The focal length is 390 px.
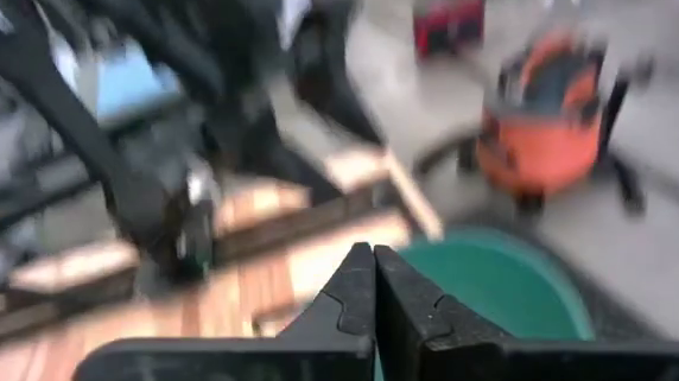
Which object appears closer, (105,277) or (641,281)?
(105,277)

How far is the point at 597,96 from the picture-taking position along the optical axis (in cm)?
146.3

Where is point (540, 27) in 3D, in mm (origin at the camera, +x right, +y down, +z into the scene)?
(1513, -1224, 2898)

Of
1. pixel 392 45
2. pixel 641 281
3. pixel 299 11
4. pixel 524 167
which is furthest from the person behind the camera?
pixel 392 45

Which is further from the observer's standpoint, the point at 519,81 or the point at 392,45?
the point at 392,45

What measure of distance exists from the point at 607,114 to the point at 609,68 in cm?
97.4

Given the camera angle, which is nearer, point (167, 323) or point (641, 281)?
point (167, 323)

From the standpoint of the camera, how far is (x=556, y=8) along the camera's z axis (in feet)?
10.23

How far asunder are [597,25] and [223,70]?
11.015ft

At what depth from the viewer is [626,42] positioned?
249.2 cm

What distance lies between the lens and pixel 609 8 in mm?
2939

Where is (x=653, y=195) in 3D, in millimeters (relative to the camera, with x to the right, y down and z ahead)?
(1288, 20, 1573)

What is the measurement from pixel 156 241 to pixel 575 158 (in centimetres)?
152.6

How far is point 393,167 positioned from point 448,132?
1.49 metres

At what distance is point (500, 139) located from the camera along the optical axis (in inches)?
60.30

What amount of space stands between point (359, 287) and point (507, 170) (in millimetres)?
1660

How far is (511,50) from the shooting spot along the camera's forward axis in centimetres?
271.0

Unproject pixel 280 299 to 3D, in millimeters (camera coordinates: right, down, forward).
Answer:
(-85, 157, 549)

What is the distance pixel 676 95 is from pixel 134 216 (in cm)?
261.1

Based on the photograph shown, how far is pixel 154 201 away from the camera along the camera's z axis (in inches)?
21.54

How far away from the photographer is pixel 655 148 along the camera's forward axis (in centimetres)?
177.1

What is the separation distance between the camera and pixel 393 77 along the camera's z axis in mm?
2742

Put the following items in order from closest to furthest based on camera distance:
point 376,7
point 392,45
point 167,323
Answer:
point 167,323 < point 392,45 < point 376,7
